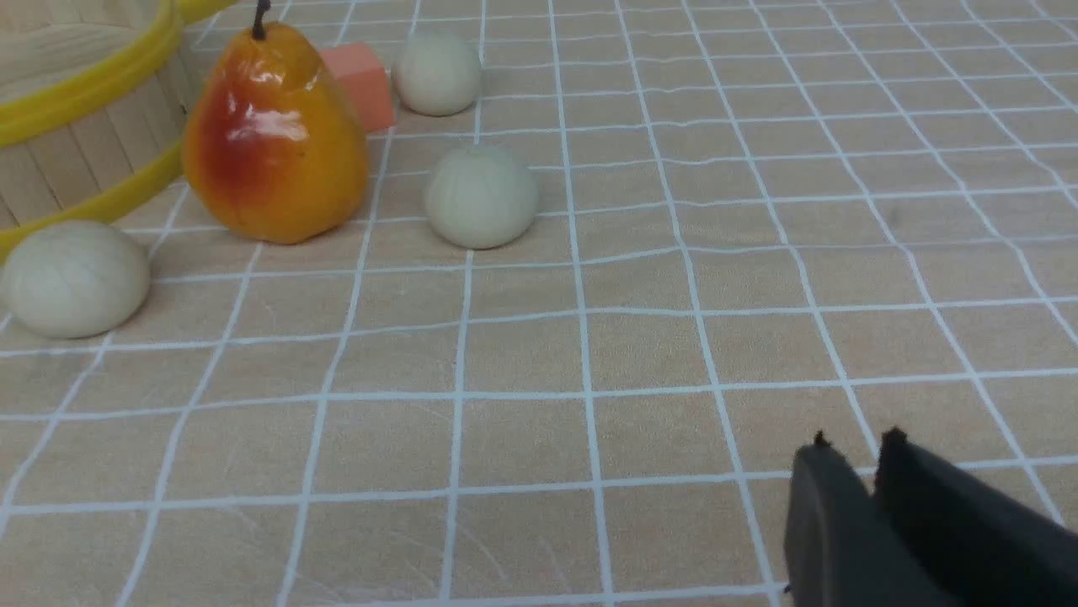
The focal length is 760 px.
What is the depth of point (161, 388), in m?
0.292
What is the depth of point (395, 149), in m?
0.424
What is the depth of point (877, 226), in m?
0.357
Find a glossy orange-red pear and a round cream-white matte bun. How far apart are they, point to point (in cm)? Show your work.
Glossy orange-red pear: at (273, 138), depth: about 31.8 cm
Round cream-white matte bun: at (480, 197), depth: about 33.5 cm
Offset in the image plane: about 8.7 cm
Depth offset = 33.5 - 31.8 = 1.7 cm
Straight-line distance = sqrt(offset in the image plane^2 + depth offset^2) = sqrt(8.7^2 + 1.7^2) = 8.9 cm
